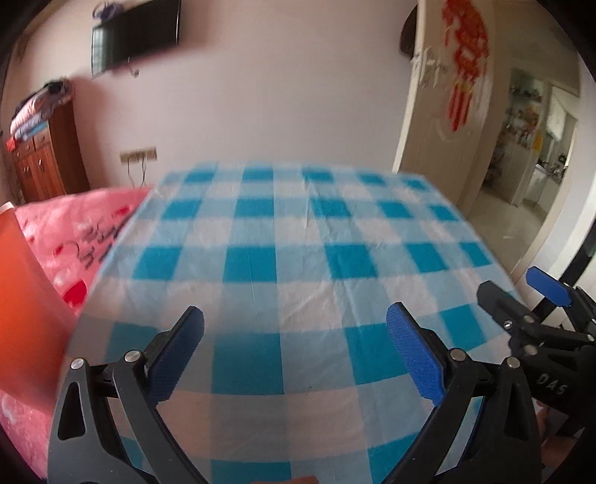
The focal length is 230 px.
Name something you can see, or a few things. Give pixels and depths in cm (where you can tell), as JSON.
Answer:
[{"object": "orange bin", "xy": [22, 298]}, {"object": "blue-and-white checked plastic cloth", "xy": [298, 238], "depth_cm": 28.3}, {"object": "pink bedspread", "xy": [86, 223]}]

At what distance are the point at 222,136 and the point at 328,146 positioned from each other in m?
0.679

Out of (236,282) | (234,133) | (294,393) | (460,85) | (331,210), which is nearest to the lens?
(294,393)

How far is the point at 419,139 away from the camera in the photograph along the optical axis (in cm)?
95.4

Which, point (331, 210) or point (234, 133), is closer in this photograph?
point (331, 210)

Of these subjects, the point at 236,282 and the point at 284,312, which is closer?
the point at 284,312

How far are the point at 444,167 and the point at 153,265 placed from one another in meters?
1.500

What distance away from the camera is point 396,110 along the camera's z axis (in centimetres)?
118.4

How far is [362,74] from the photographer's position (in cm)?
104.3

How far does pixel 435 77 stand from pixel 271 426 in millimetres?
1311

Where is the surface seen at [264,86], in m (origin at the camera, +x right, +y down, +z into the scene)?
(-0.176, -0.910, 1.098)

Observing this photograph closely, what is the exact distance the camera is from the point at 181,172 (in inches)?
16.38

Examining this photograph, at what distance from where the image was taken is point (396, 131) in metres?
1.282

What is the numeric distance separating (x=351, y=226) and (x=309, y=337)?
6.87 inches

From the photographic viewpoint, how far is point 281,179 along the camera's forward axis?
40.3 cm

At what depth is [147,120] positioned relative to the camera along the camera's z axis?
3.731ft

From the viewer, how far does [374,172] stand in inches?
18.42

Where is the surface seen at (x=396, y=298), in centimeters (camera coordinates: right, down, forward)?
(10.8, 5.9, 22.1)
